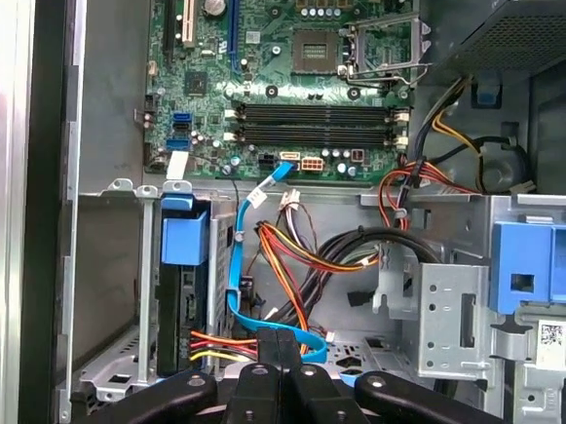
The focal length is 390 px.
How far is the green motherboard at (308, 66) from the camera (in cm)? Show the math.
Physical size ≈ 23.9 cm
Edge pixels: (149, 60), (411, 71)
Apparent size = √((411 − 149)² + (71 − 60)²) = 262 px
Depth = focal length × physical size ÷ apparent size = 390 × 23.9 ÷ 262 = 35.6 cm
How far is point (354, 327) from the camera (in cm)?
36.3
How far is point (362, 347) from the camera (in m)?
0.348
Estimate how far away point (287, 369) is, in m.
0.119
